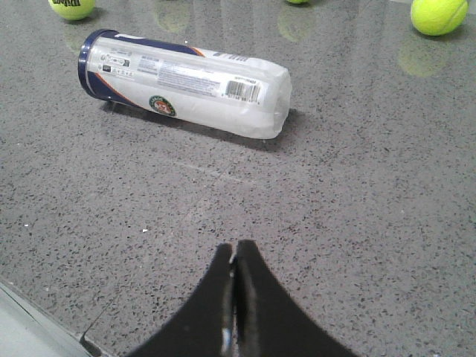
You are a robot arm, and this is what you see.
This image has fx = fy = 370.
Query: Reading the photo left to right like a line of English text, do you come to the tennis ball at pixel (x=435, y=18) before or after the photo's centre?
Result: after
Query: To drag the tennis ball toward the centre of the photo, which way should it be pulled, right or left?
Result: left
